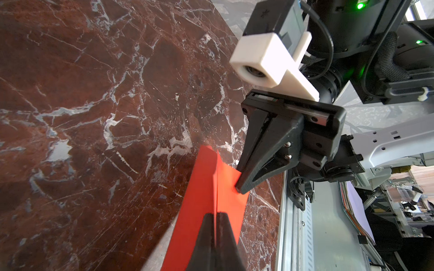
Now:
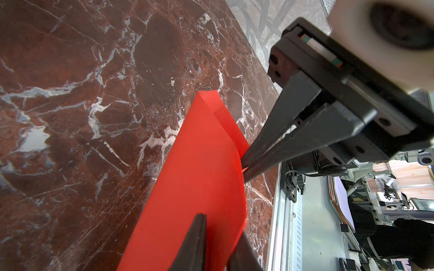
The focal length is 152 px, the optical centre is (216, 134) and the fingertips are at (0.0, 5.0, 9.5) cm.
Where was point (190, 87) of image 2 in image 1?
[193, 101]
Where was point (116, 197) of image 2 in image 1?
[126, 201]
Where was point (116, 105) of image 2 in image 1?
[127, 119]
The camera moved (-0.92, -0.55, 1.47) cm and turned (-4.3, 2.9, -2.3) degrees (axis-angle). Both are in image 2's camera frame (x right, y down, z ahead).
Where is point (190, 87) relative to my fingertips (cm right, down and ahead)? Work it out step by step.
Match in image 1: (193, 101)
Lens distortion: small
Without the rotation = (193, 101) rotated by (4.3, -2.9, 2.3) degrees = (186, 87)
Shift in x = 186 - 190 = -4 px, too small to triangulate
Depth ~ 25.7 cm
Right of the camera ~ -4.3 cm
Down from the camera ~ -7.4 cm
Offset = (right, down, depth) - fingertips = (-4.3, -7.4, 25.7) - (0.0, 5.0, 9.5) = (-4.3, -12.4, 16.2) cm
If I closed now, would that point be between the fingertips? no
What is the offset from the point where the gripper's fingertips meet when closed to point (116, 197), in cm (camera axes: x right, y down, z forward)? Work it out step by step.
Match in image 1: (126, 201)
Lens distortion: small
Without the rotation = (126, 201) rotated by (4.3, -2.9, 2.3) degrees = (116, 186)
Shift in y = 186 - 197 = -11 px
Pixels from centre = 186 - 134 = 52 px
Depth = (focal length * move down - pixels from centre * move ahead) / shift = (152 * (-0.55) - 52 * 1.47) / (-11) = (-83.6 - 76.44) / (-11) = -160.04 / (-11) = 14.5 cm
Right of the camera ~ -9.5 cm
Down from the camera ~ 5.6 cm
Offset = (right, down, depth) - fingertips = (-9.5, 5.6, 14.5) - (0.0, 5.0, 9.5) = (-9.5, 0.6, 5.0) cm
If I closed now, would that point be between the fingertips? no
